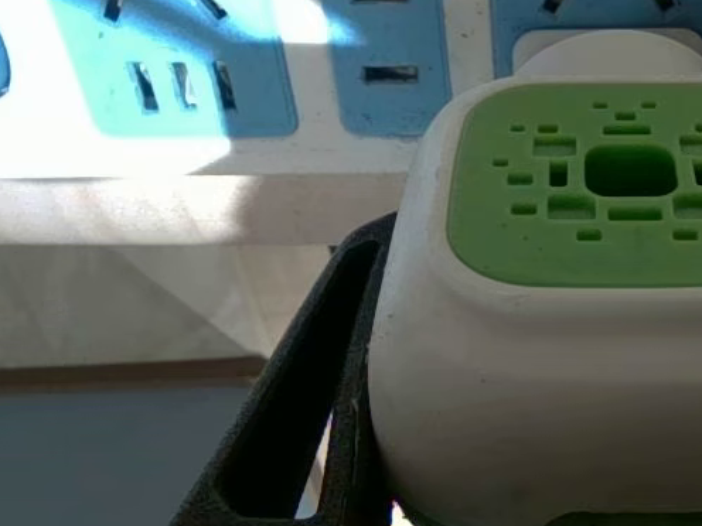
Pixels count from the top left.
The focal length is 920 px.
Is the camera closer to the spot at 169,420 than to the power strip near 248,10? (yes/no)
No

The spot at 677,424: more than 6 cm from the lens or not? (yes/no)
Yes

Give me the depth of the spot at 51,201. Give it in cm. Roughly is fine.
~21 cm

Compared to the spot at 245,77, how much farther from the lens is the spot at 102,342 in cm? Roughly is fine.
~120 cm

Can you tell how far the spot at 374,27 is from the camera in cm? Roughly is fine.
~16 cm

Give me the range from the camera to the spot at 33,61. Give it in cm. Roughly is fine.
~18 cm

